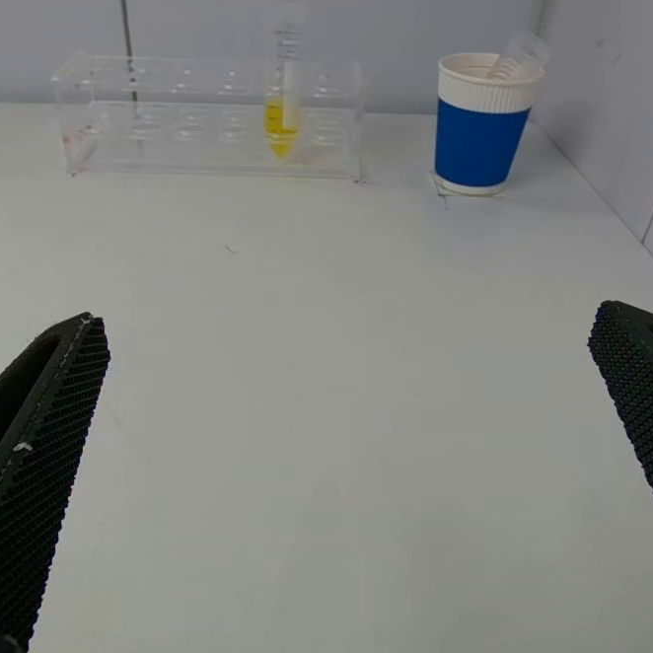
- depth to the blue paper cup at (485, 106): 458 mm.
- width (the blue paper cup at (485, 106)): 63 mm.
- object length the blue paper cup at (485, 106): 111 mm.
